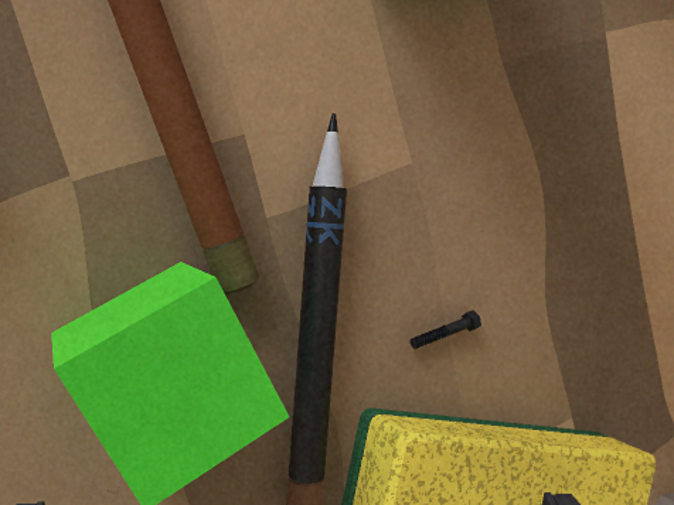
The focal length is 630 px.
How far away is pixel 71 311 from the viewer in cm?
17.1

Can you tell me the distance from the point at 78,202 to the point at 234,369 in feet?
0.21

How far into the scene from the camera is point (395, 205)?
21.2cm

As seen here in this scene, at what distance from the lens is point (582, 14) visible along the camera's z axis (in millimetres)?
239

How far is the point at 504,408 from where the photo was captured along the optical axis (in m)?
0.24

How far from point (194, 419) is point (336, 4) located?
130 millimetres

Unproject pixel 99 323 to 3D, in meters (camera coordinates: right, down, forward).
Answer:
(-0.059, 0.018, 0.154)

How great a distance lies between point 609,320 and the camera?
0.846 feet

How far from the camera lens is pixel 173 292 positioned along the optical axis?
15.1 centimetres

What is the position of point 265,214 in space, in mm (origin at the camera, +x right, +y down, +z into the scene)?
(-22, -12, 193)

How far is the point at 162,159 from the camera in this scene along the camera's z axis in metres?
0.18

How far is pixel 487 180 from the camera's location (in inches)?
8.95
